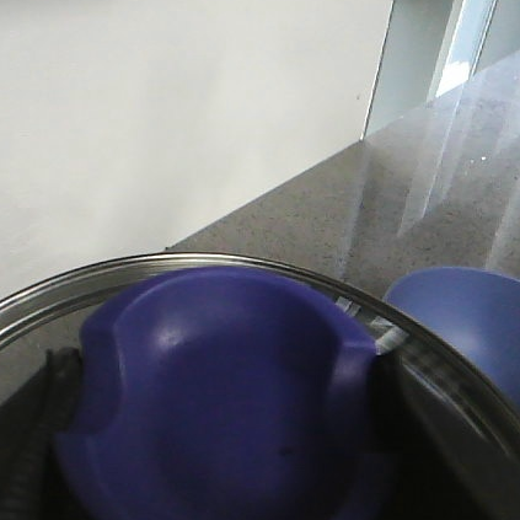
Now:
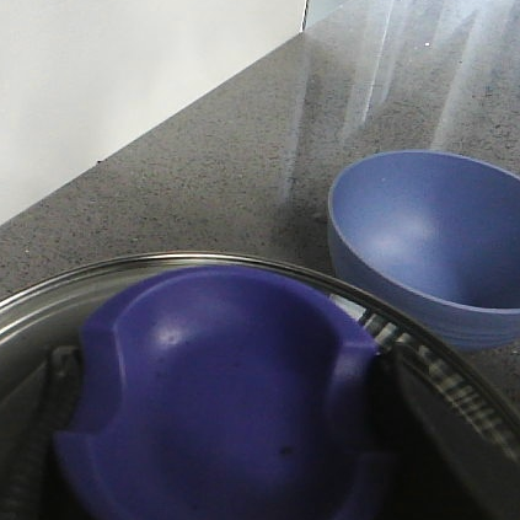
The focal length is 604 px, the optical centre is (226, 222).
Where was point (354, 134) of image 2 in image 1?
[406, 240]
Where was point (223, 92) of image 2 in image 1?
[284, 191]
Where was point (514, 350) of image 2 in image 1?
out of view
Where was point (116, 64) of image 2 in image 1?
[191, 164]
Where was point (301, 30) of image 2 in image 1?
[362, 137]
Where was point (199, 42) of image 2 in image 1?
[266, 146]
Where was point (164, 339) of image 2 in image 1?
moved
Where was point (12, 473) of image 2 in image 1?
on the gripper
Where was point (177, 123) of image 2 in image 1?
[240, 217]
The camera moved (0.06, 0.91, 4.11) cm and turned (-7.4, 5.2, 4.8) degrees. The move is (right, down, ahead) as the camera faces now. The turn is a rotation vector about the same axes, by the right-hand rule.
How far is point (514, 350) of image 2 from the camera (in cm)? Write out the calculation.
Match in image 1: out of view, so can't triangulate
Estimated depth ~ 36.5 cm
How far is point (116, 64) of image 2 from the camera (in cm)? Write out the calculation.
Match in image 1: (191, 164)
Lens distortion: small
Corrected for the turn = (191, 164) rotated by (7.4, -5.2, -4.8) degrees = (126, 88)
Parallax in y = 88 - 64 = 24 px
Pixels from centre = 88 - 222 = -134 px
Depth = (focal length * move down - pixels from centre * move ahead) / parallax = (604 * 0.91 - (-134) * 4.11) / 24 = (549.64 - (-550.74)) / 24 = 1100.38 / 24 = 45.8 cm
